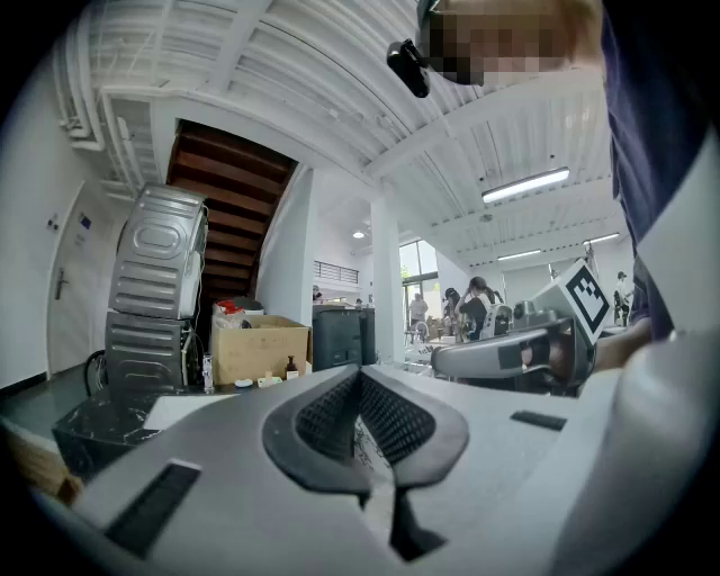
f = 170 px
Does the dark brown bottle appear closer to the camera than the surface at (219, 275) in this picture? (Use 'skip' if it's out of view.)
yes
